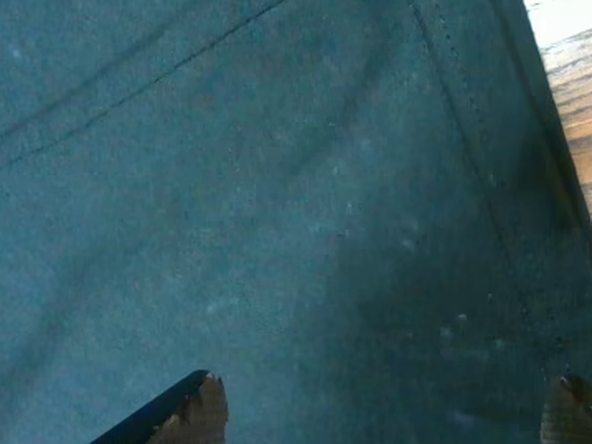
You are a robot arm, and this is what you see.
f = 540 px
(1) Estimate the distance between the camera and the spot at [328, 269]. No need to be exact.
Solution: roughly 6 inches
(2) Distance of the spot at [68, 33] relative to the spot at [455, 421]? No need to be exact.
Solution: roughly 6 inches
(3) Kindly provide the distance between the spot at [389, 321] and the spot at [401, 141]. No need to be exact.
Solution: roughly 2 inches
